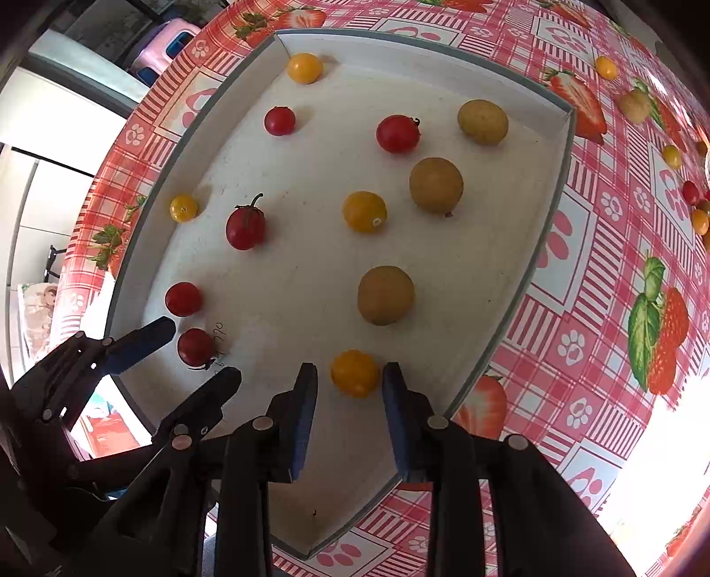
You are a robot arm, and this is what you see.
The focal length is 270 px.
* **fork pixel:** not in view
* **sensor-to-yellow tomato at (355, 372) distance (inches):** 4.4
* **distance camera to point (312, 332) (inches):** 5.4
